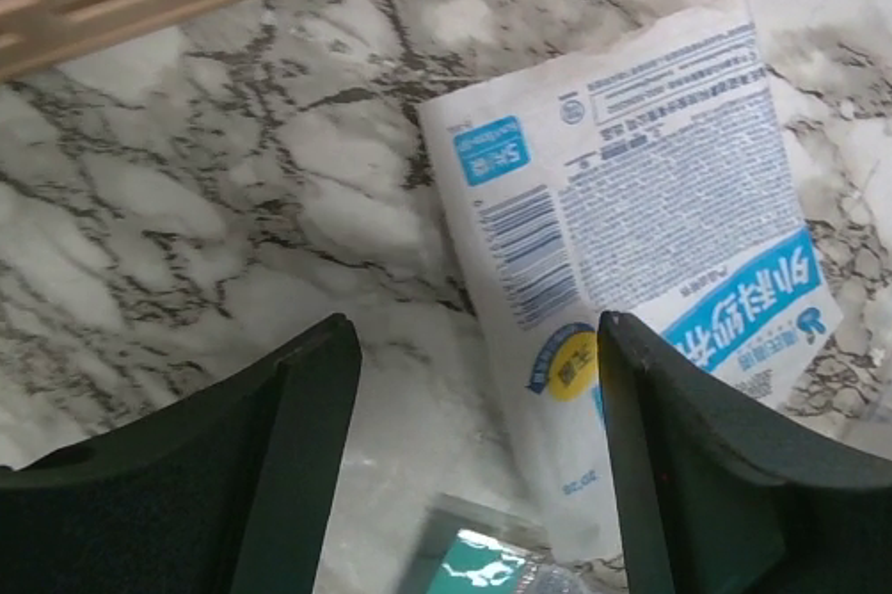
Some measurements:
* **the white printed packet @ (615,178) side-to-side offset:** 3 centimetres right.
* **the barcode @ (521,226) lateral side:** Right.
